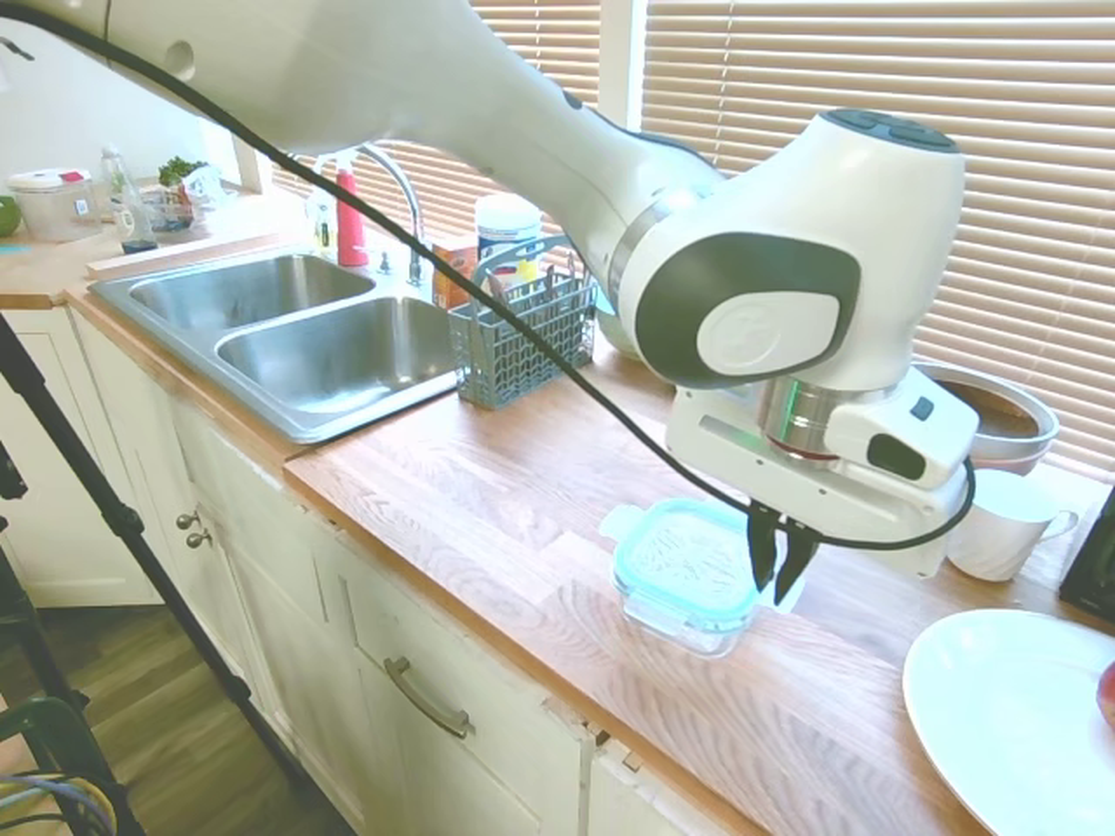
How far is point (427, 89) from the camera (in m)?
0.290
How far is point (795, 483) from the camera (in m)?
0.452
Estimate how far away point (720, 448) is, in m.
0.483
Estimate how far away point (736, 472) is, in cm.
48.3
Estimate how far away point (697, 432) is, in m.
0.492
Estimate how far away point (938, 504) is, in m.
0.381
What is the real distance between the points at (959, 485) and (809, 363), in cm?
12.9
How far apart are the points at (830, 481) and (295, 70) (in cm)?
36.6
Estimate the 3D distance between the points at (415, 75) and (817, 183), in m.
0.183
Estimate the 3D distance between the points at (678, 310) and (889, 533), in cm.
21.6
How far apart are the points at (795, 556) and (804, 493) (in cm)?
6.5
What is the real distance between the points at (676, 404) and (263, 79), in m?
0.340
